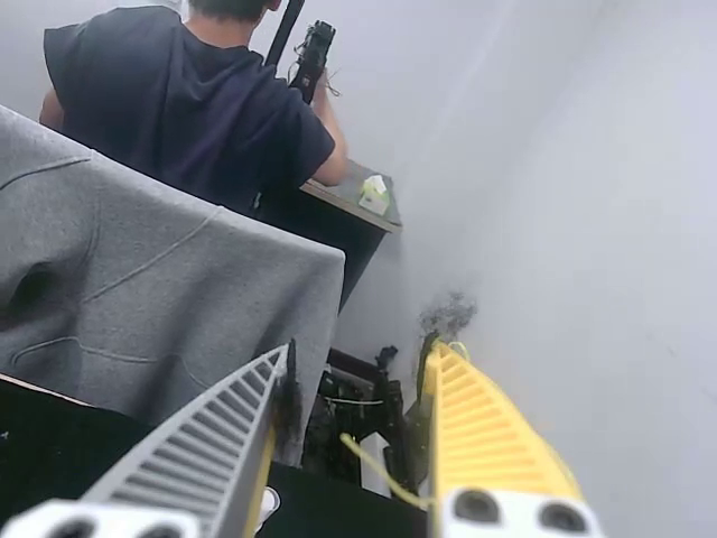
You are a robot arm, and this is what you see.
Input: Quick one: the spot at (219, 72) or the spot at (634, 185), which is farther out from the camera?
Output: spot at (634, 185)
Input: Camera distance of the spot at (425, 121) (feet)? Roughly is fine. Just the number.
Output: 7
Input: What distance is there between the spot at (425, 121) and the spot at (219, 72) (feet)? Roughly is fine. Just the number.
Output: 5
